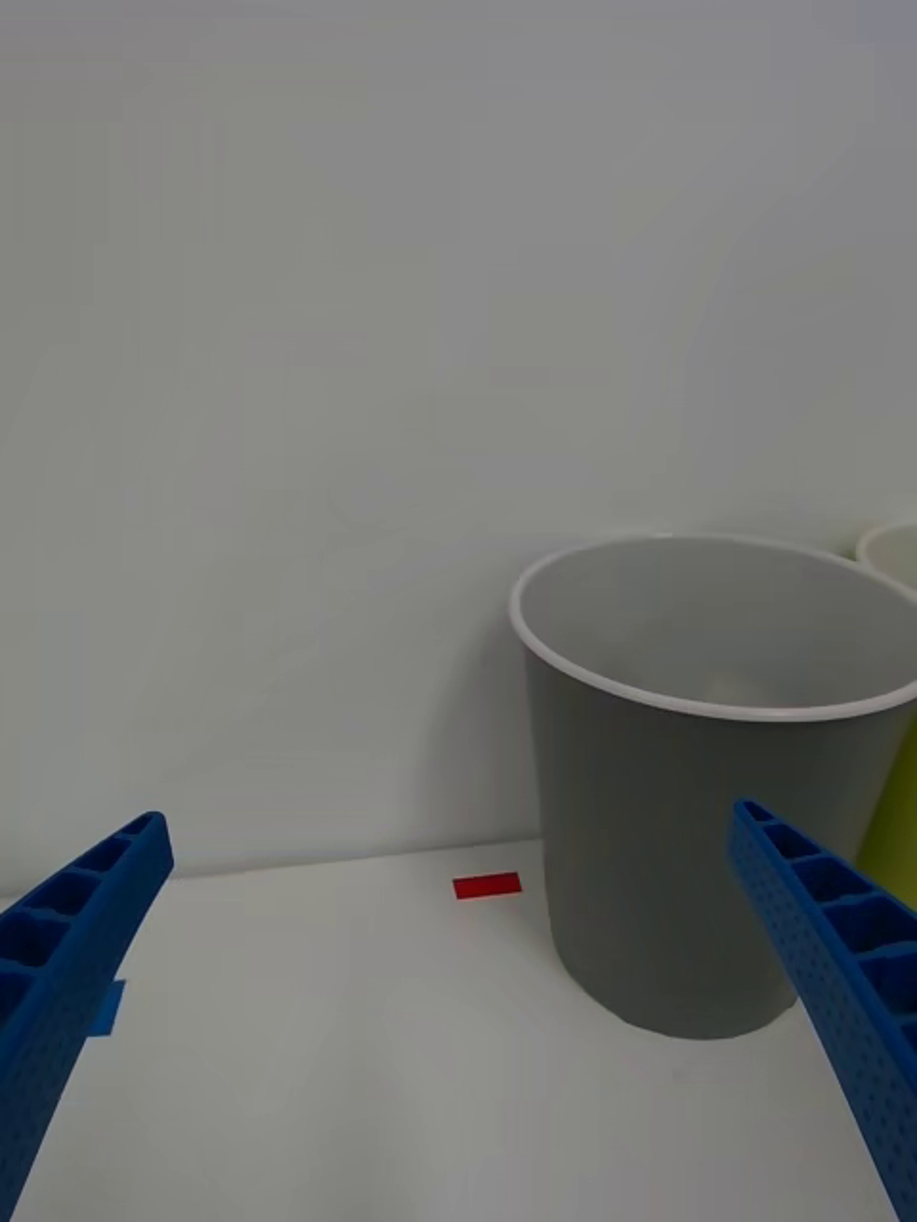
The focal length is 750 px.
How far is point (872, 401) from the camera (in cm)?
45.9
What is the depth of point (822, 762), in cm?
30.8
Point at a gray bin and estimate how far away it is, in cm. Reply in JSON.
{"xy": [717, 802], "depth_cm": 32.2}
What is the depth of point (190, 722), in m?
0.479
